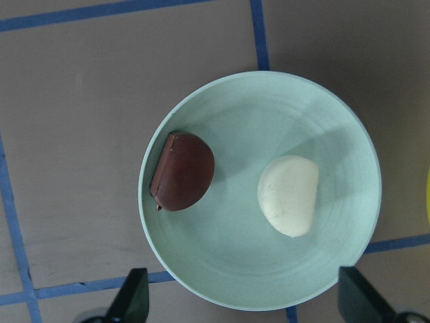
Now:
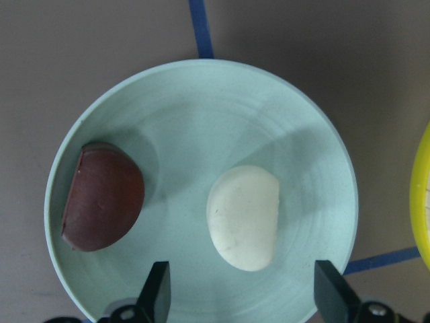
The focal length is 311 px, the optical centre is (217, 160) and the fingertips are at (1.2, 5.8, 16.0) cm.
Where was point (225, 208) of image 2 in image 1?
[276, 184]
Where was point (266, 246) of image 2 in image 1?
[306, 216]
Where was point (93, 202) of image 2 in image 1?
[179, 174]
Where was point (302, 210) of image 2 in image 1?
[334, 195]
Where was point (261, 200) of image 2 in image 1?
[303, 181]
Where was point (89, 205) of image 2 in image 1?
[176, 175]
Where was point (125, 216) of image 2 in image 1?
[200, 186]
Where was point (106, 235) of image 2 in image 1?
[186, 199]
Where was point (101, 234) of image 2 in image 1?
[182, 198]
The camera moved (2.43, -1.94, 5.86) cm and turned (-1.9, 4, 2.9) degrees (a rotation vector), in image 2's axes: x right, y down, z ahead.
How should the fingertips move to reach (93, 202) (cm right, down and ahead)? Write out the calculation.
In image 1: (179, 174)
Lens distortion: small
Corrected for the turn = (179, 174) rotated by (1.9, -4, -2.9) degrees = (157, 166)
Parallax in x = 157 − 93 = 64 px
Pixels from centre = 157 − 217 = -60 px
Depth = (focal length × move right − pixels from centre × move ahead) / parallax = (311 × 2.43 − (-60) × 5.86) / 64 = (755.73 − (-351.6)) / 64 = 1107.33 / 64 = 17.3 cm
Right of the camera = (x − centre x) × depth / focal length = (93 − 217) × 17.3 / 311 = -6.9 cm
Down from the camera = (y − centre y) × depth / focal length = (202 − 160) × 17.3 / 311 = 2.3 cm
From the fingertips = (right, down, depth) − fingertips = (-6.9, 2.3, 17.3) − (1.2, 5.8, 16.0) = (-8.1, -3.5, 1.3) cm
Between the fingers? no
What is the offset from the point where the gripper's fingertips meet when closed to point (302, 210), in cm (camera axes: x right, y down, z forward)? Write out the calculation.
In image 1: (334, 195)
Lens distortion: small
Corrected for the turn = (334, 195) rotated by (1.9, -4, -2.9) degrees = (311, 179)
Parallax in y = 179 − 210 = -31 px
Pixels from centre = 179 − 160 = 19 px
Depth = (focal length × move down − pixels from centre × move ahead) / parallax = (311 × (-1.94) − 19 × 5.86) / (-31) = (-603.34 − 111.34) / (-31) = -714.68 / (-31) = 23.1 cm
Right of the camera = (x − centre x) × depth / focal length = (302 − 217) × 23.1 / 311 = 6.3 cm
Down from the camera = (y − centre y) × depth / focal length = (210 − 160) × 23.1 / 311 = 3.7 cm
From the fingertips = (right, down, depth) − fingertips = (6.3, 3.7, 23.1) − (1.2, 5.8, 16.0) = (5.1, -2.1, 7.1) cm
Between the fingers? no
